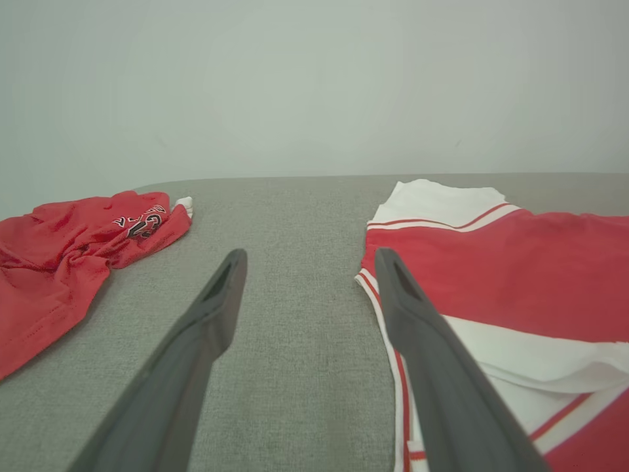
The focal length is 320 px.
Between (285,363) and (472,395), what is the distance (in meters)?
0.17

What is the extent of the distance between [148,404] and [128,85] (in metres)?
0.69

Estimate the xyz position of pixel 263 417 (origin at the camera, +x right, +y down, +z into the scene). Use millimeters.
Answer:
(-31, 110, 186)

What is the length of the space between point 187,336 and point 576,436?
8.31 inches

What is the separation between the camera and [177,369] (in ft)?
0.22

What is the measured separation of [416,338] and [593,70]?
77.2 centimetres

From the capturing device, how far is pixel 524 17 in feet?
1.77

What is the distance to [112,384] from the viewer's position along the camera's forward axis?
20.3 cm

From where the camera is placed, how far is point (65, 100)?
595 millimetres

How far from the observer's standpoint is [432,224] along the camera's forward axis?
309 mm

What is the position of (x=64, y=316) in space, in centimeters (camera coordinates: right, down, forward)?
(-19.1, 6.2, 22.9)

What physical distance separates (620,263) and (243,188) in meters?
0.42

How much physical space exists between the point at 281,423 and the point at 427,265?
0.17 meters

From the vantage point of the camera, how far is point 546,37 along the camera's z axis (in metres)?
0.56

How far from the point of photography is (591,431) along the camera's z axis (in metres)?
0.17

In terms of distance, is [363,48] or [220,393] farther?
[363,48]

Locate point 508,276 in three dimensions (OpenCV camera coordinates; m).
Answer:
(0.163, 0.034, 0.268)

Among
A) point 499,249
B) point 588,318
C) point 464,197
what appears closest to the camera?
point 588,318

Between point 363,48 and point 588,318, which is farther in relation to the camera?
point 363,48

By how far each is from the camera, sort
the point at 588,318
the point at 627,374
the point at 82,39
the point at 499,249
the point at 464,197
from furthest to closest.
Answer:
1. the point at 82,39
2. the point at 464,197
3. the point at 499,249
4. the point at 588,318
5. the point at 627,374

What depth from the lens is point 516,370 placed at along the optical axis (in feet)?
0.61

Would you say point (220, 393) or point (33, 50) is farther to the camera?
point (33, 50)

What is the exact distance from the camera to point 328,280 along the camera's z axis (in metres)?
0.27
